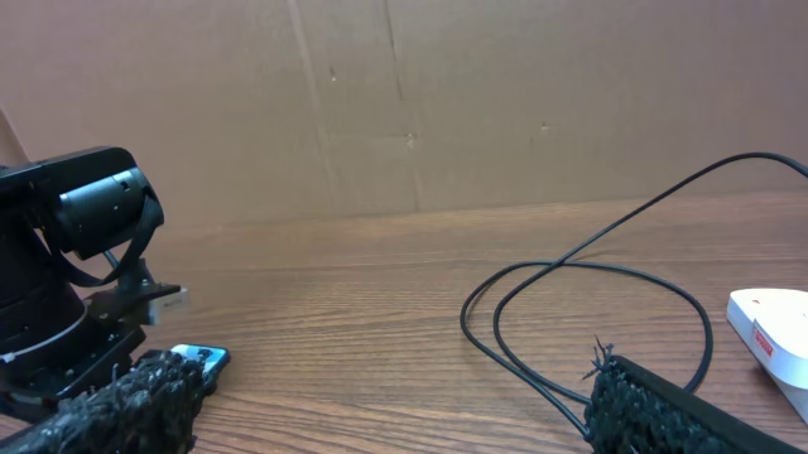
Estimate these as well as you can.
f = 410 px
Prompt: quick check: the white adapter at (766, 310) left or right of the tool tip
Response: Right.

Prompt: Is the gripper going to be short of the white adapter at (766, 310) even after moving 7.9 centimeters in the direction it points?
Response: Yes.

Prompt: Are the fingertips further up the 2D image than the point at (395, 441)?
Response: Yes.

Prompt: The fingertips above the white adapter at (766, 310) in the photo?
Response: No.

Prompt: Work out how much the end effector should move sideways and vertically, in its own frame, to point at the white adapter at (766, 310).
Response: Right 26.4 centimeters, down 10.7 centimeters.

